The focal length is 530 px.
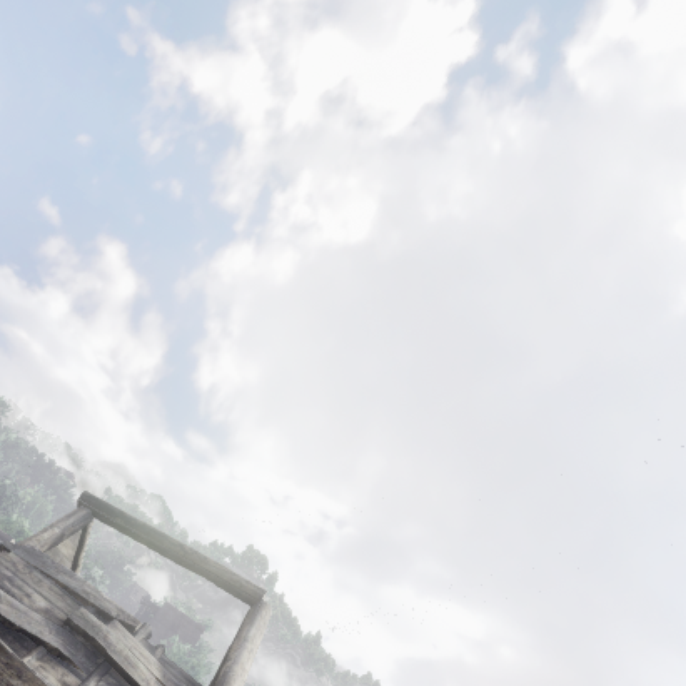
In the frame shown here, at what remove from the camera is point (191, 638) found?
47871 mm

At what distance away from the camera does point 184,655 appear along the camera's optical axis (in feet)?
133

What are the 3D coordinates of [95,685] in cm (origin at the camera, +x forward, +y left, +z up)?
(826, 380, -507)

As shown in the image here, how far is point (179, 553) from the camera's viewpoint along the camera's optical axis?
1282cm

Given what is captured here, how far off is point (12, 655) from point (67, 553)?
18.0ft

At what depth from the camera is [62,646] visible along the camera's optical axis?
836 centimetres

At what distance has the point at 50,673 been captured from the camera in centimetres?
795

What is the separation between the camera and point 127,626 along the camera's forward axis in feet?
32.1

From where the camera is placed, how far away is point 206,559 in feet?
42.3

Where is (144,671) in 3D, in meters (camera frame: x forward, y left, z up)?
(8.98, 3.32, -5.25)

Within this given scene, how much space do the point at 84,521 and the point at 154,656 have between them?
164 inches

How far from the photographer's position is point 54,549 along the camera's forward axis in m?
11.8

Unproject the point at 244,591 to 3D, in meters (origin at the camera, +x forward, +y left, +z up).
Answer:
(12.64, 2.38, -5.54)

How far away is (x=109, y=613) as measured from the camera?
31.8ft
